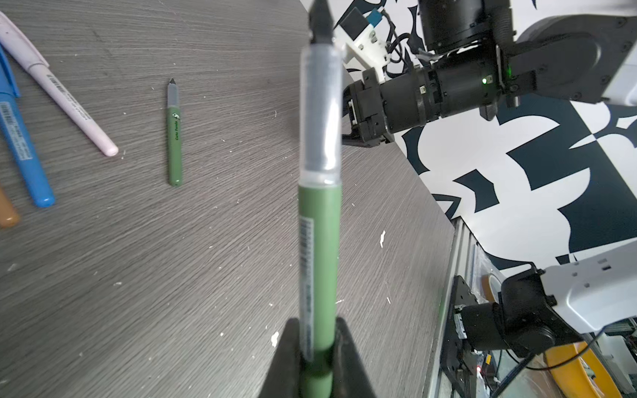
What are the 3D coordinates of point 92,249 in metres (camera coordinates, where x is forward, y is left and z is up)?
(0.171, 0.159, -0.033)

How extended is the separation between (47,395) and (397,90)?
0.34 metres

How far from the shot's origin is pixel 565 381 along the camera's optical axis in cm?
58.6

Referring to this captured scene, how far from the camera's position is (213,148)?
0.891 feet

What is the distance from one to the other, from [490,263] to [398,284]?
1.471 feet

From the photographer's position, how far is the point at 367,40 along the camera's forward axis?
324mm

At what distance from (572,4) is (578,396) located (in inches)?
29.93

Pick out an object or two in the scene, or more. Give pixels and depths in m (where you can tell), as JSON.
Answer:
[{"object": "blue pen", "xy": [7, 114]}, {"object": "desk", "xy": [179, 306], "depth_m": 0.191}, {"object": "loose green pen", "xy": [175, 141], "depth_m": 0.236}, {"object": "held green pen", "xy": [320, 249]}, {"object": "pale pink pen", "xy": [49, 84], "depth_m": 0.185}]

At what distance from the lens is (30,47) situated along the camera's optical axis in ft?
0.61

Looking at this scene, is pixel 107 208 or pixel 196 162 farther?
pixel 196 162

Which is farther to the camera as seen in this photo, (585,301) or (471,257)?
(471,257)

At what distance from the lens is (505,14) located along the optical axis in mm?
211

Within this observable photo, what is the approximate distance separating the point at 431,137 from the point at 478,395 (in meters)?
0.51

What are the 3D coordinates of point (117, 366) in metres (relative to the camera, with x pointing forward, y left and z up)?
(0.156, 0.128, -0.100)

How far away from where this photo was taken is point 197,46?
32.2cm

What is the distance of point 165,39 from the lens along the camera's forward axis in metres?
0.29

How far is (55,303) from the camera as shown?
149mm

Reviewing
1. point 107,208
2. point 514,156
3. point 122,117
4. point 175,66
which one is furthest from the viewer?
point 514,156
